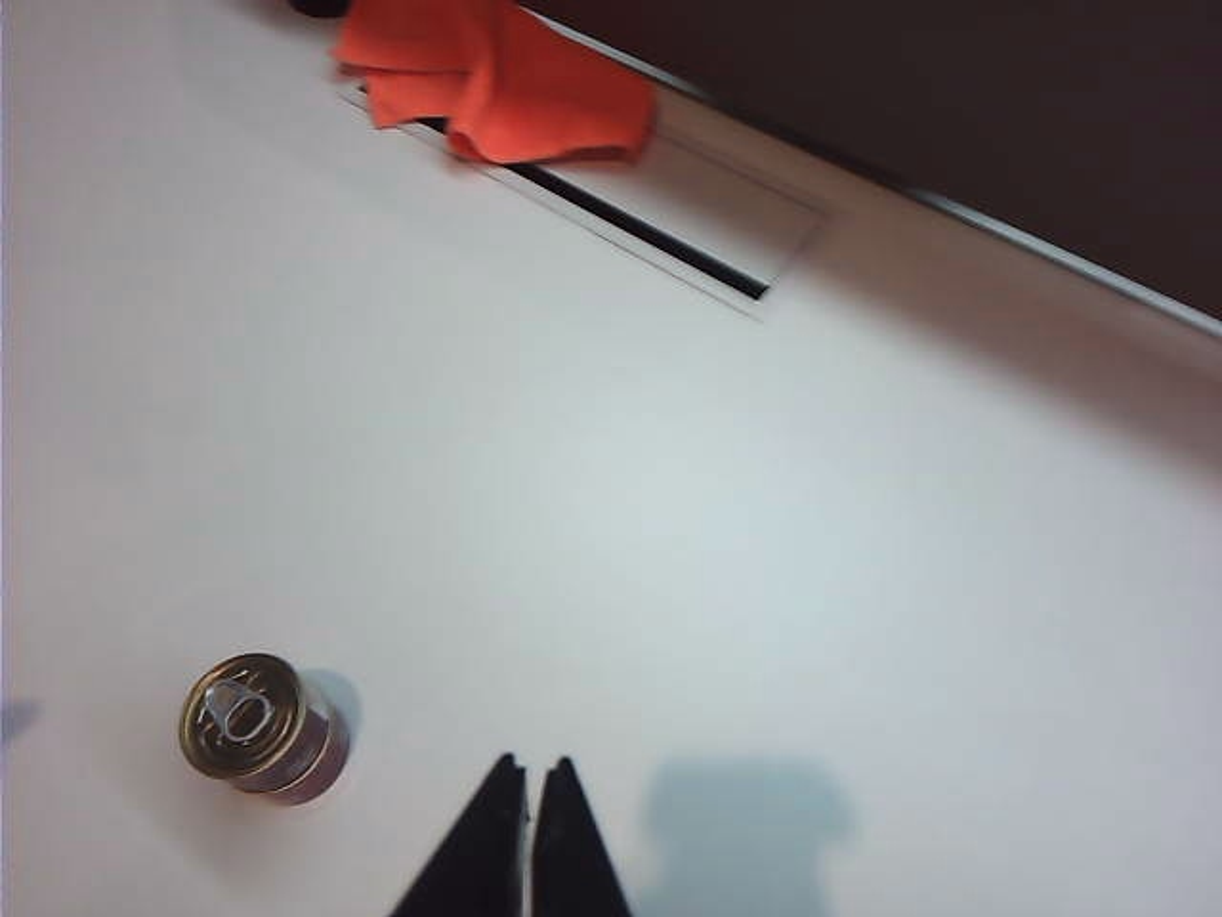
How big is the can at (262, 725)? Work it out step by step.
Physical span: about 8.3 cm
Edge pixels: (189, 693), (344, 761)
Span in pixels = sqrt((344 - 189)^2 + (761 - 693)^2) = 169 px
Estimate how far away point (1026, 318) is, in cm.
57.6
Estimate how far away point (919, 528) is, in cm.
50.3
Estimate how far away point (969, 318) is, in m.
0.578
